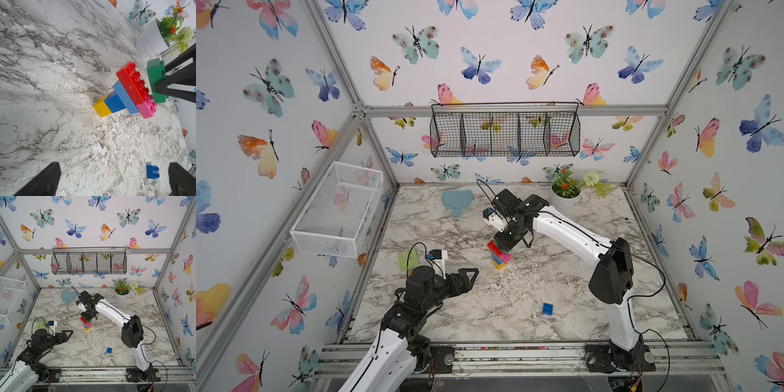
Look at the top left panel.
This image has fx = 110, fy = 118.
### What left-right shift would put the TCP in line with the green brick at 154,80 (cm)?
6 cm right

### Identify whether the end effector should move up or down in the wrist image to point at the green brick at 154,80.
up

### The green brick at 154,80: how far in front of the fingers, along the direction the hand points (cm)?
10 cm

